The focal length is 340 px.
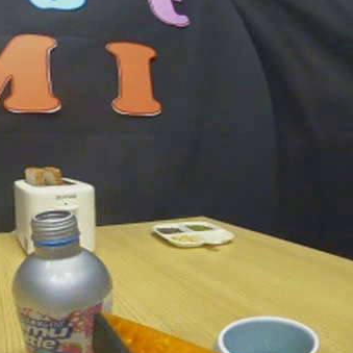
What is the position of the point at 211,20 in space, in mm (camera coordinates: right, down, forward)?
(197, -600, 1094)

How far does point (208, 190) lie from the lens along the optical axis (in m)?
1.047

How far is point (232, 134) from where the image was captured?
1100 millimetres

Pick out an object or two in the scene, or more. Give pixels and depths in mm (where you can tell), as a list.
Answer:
- cup (269, 339)
- white toaster (51, 199): 541 mm
- small white divided tray (193, 233): 763 mm
- bottle (60, 304): 190 mm

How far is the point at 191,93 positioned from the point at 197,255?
58.3 cm

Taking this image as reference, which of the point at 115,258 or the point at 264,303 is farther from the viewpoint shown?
the point at 115,258

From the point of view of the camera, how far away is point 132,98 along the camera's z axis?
2.991ft

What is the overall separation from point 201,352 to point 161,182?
84.1 centimetres

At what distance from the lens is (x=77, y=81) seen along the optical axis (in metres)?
0.829

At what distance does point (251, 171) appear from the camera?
114.2 centimetres

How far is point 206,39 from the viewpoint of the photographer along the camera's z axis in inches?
42.08

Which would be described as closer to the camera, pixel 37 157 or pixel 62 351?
pixel 62 351

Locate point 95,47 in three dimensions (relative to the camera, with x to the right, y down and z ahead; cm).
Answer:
(-18.4, -40.0, 85.8)

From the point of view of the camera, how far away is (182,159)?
3.263 feet

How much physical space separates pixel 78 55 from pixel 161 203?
505 mm

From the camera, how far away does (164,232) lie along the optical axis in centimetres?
76.4

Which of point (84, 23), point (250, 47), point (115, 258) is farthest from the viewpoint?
point (250, 47)

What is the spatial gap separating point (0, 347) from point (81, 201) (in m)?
0.342
